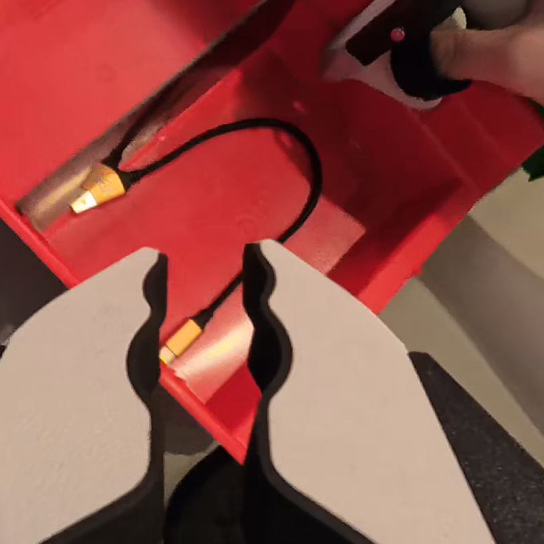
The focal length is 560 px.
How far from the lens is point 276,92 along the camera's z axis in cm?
34.8

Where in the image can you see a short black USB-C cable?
(318, 177)

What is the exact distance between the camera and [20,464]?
0.069 metres

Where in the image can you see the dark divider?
(232, 48)

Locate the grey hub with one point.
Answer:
[48,200]

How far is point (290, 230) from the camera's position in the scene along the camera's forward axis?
336 millimetres

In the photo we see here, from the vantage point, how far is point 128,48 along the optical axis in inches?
12.40

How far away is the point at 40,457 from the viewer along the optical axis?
0.071 m
